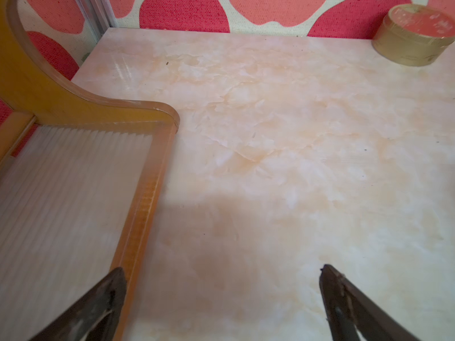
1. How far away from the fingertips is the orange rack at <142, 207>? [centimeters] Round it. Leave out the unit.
9
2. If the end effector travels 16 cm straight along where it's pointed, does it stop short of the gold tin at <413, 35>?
yep
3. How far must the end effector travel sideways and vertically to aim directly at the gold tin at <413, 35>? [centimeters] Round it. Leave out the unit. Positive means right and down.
(28, -12)
